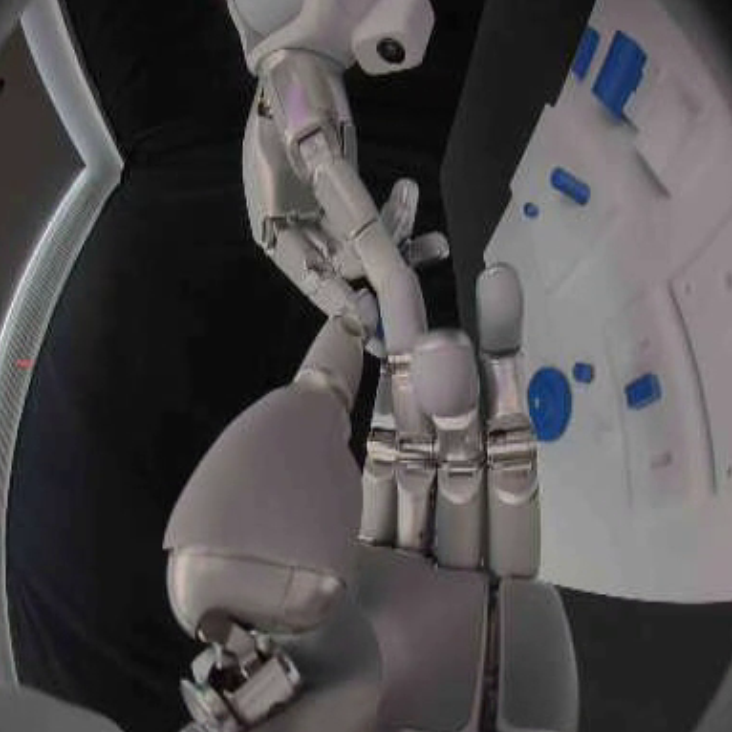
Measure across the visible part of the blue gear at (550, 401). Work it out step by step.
Physical span ≈ 5.6 cm
Opposite edges: (550, 367), (550, 442)
Apparent span = 442 − 367 = 75 px
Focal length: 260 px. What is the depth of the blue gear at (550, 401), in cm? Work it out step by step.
Distance from the camera = focal length × physical span ÷ apparent span = 260 × 5.6 ÷ 75 = 19.4 cm
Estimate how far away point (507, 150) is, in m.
0.276
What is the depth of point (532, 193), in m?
0.211
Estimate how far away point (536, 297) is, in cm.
23.6
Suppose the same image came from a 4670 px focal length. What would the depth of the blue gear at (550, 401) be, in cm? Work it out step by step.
Distance from the camera = focal length × physical span ÷ apparent span = 4670 × 5.6 ÷ 75 = 348.7 cm
